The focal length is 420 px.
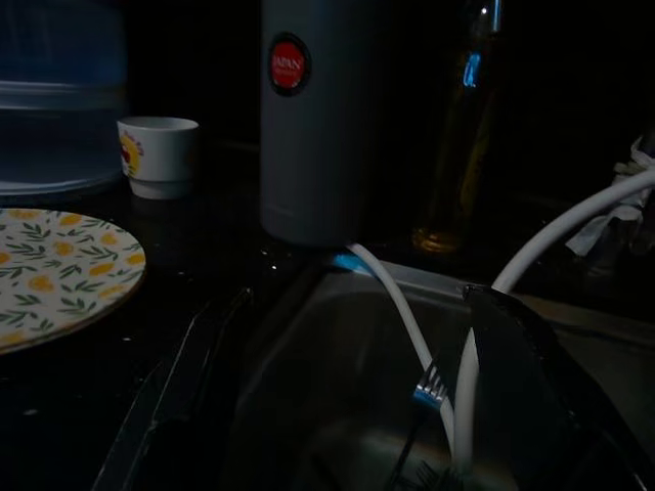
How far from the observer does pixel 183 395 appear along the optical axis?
0.067 meters

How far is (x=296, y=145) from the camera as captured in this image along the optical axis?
0.365 meters

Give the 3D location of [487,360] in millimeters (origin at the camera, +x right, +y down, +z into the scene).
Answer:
(38, 29, 97)

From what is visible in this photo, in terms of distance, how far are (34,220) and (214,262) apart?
0.530ft

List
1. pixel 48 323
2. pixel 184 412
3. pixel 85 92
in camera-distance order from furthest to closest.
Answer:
pixel 85 92
pixel 48 323
pixel 184 412

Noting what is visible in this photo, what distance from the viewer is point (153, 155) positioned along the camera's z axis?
44.4 centimetres

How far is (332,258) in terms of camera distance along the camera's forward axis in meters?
0.410

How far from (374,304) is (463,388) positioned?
0.159 meters

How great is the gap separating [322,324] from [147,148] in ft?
0.868

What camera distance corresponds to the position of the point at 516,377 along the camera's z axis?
0.083 metres

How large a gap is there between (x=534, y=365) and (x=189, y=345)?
0.213 ft

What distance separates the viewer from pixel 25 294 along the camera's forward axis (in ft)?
0.853

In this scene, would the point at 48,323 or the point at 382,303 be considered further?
the point at 382,303

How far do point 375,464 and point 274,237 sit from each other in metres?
0.246

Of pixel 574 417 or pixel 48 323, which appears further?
pixel 48 323

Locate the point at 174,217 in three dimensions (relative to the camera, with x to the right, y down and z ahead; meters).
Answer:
(-0.160, -0.023, 0.432)

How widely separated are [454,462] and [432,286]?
0.176 meters

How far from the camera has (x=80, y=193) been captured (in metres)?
0.450

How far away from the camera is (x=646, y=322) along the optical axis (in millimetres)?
364

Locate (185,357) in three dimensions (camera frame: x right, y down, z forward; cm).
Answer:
(-2.6, 2.1, 7.5)

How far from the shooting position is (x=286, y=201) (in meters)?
0.391

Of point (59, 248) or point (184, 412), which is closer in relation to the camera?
point (184, 412)

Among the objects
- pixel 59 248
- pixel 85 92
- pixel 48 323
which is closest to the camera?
pixel 48 323
